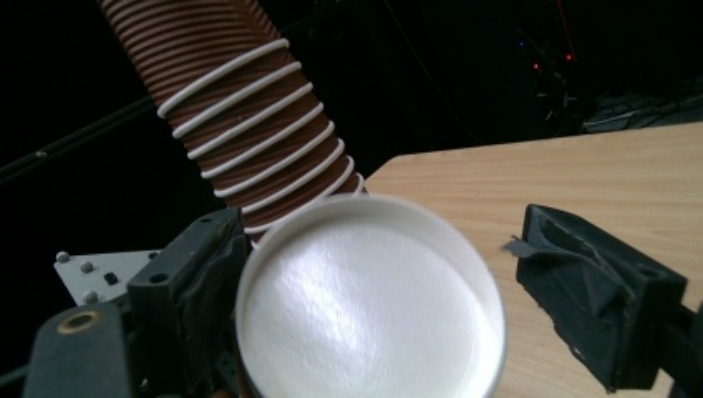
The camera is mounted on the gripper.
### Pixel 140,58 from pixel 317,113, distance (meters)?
Approximately 0.098 m.

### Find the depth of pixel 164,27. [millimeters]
Approximately 180 mm.

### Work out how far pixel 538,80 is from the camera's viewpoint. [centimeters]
Approximately 167.4 cm.

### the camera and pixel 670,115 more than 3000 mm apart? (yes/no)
No.

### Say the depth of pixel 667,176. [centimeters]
Approximately 33.4 cm.

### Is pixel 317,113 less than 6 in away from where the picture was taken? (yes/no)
No.

